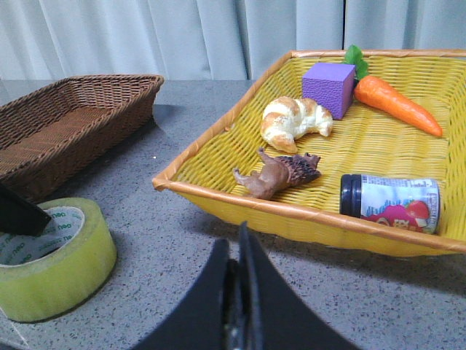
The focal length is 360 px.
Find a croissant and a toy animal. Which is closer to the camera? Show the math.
Croissant: pixel (291, 120), depth: about 46.8 cm
Toy animal: pixel (277, 176), depth: about 37.8 cm
Comparison: 37.8 < 46.8
Closer: toy animal
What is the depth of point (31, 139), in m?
0.61
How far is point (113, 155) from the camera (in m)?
0.54
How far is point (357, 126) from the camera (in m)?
0.50
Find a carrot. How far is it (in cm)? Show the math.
Location: (397, 106)
Opposite edges: (357, 83), (439, 125)
Apparent size = sqrt((439 - 357)^2 + (125 - 83)^2) = 92 px
Real size: about 12.5 cm
Depth = focal length * real size / apparent size = 360 * 12.5 / 92 = 48.9 cm
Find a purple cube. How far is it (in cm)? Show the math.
Location: (329, 87)
Opposite edges: (302, 91), (353, 91)
Apparent size = 353 - 302 = 51 px
Real size: about 7.7 cm
Depth = focal length * real size / apparent size = 360 * 7.7 / 51 = 54.4 cm
